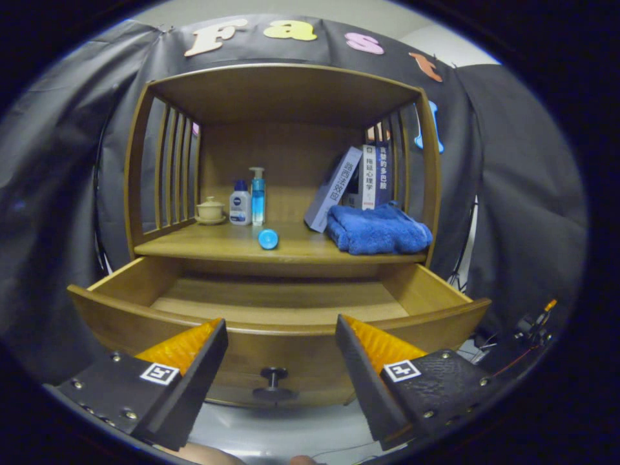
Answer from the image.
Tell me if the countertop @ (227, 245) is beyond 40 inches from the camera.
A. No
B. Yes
A. No
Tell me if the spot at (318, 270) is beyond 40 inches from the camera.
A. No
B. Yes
A. No
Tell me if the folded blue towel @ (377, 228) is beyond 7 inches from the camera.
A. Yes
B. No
A. Yes
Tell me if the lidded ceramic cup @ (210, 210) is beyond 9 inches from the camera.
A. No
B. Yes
B. Yes
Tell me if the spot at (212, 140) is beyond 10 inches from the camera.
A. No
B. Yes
B. Yes
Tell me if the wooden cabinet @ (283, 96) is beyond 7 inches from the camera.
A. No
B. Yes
B. Yes
